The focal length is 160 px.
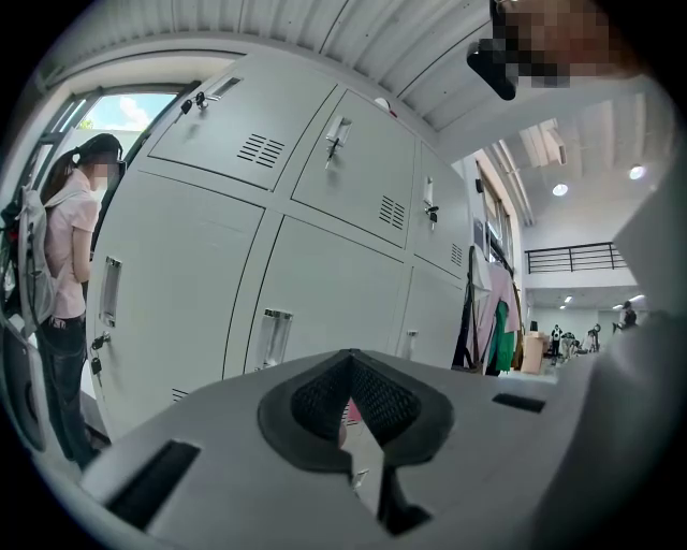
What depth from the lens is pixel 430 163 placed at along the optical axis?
438 millimetres

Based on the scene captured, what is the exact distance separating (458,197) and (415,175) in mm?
260

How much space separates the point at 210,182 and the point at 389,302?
38.6 centimetres

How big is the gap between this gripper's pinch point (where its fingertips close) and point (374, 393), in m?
0.035

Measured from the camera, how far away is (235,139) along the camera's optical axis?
20.1 cm

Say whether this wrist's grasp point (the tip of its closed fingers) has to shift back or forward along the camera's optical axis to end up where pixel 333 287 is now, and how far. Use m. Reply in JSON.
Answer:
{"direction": "forward", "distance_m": 0.162}

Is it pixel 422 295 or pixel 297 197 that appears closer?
pixel 297 197

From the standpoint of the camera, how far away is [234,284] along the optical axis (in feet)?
0.672

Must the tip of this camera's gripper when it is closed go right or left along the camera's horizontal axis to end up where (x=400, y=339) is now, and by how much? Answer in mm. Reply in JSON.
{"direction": "right", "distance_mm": 116}

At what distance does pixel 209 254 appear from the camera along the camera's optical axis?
7.48 inches

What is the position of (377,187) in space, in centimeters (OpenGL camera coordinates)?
(6.9, 18.9, -32.8)

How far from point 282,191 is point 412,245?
29.9 centimetres

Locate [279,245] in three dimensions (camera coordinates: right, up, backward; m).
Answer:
(-0.101, 0.043, -0.236)

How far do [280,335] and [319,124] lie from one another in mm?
421

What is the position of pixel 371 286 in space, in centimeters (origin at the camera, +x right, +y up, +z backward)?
(5.0, -2.5, -30.8)

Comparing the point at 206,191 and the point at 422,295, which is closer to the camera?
the point at 206,191

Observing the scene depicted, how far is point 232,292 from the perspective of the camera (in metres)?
0.203

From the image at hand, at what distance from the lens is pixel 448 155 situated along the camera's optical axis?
110.7cm

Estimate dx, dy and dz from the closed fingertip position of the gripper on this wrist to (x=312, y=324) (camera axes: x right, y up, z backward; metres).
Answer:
(-0.061, -0.031, -0.144)

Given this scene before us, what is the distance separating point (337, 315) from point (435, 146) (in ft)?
5.528

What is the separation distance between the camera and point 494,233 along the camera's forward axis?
2.584 m

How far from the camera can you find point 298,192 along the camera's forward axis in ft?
0.828

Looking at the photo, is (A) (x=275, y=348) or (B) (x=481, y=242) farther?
(B) (x=481, y=242)

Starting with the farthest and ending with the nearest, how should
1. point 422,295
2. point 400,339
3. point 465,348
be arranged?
point 465,348 → point 422,295 → point 400,339

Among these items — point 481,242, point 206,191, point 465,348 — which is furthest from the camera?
point 481,242

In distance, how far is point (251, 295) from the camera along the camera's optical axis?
0.215 m

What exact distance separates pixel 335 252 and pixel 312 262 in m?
0.044
